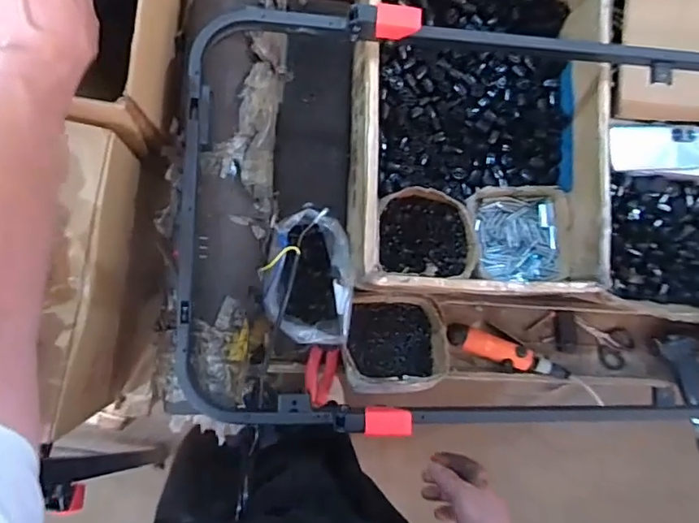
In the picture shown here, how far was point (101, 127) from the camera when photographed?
57.1cm

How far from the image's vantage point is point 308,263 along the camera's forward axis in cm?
84.3

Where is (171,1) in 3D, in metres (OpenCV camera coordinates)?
(-0.222, -0.326, 0.677)

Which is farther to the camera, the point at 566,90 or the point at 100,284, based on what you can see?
the point at 566,90

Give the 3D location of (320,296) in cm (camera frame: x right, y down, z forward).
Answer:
(-4.5, 5.5, 84.6)

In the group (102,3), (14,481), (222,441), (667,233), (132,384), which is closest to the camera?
(14,481)

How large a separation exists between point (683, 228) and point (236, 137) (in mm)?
759

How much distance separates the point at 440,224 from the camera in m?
0.834

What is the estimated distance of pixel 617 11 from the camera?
83.9cm

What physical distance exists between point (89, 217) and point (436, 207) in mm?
489

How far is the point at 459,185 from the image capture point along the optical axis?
2.854ft

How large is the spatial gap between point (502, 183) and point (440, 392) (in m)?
0.893

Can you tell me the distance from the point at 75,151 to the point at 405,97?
50.1 cm

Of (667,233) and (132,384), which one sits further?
(667,233)

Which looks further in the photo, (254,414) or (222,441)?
(222,441)

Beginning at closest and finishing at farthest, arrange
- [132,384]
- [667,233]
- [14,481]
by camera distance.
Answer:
1. [14,481]
2. [132,384]
3. [667,233]

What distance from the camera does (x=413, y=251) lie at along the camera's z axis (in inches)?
32.56

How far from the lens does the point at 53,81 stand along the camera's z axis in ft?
1.460

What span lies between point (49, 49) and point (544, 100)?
0.713 metres

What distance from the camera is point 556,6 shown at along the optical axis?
2.848 feet

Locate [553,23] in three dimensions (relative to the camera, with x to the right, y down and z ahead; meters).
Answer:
(0.330, -0.387, 0.878)

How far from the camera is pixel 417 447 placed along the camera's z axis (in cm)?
161.4

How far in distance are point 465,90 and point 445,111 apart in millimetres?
45
